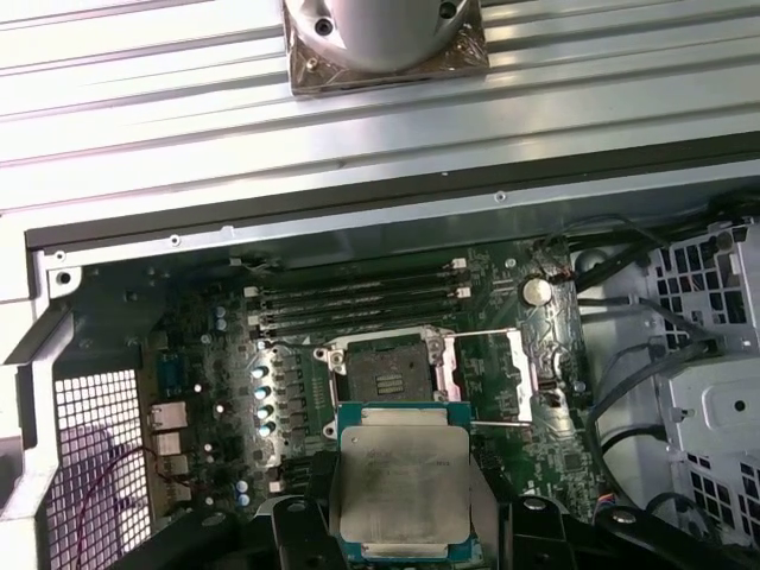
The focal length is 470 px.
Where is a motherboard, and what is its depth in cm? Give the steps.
Pixel: (273, 343)
Edge pixels: (160, 385), (586, 380)
Apparent size = sqrt((586 - 160)^2 + (385 - 380)^2) = 426 px
Physical size: about 30.2 cm
Depth = focal length * physical size / apparent size = 470 * 30.2 / 426 = 33.3 cm
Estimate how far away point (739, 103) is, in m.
0.36
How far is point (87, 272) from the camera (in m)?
0.21
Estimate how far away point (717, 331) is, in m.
0.29
